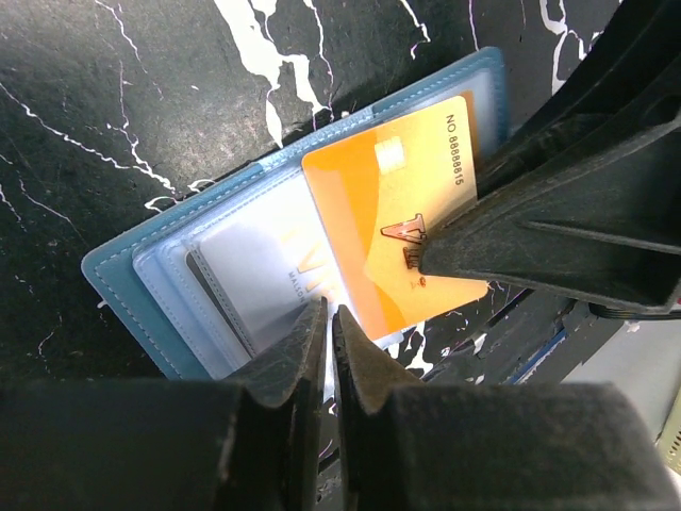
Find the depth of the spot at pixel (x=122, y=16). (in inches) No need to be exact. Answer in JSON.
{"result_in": 4}
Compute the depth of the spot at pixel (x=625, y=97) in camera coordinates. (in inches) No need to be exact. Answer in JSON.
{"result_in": 5}
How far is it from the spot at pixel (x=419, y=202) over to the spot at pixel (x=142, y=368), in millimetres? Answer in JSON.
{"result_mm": 106}
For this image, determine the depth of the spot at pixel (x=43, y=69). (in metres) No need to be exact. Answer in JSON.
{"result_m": 0.09}
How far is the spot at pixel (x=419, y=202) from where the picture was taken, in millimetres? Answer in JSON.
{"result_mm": 143}
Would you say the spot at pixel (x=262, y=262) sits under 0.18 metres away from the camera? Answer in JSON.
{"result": true}
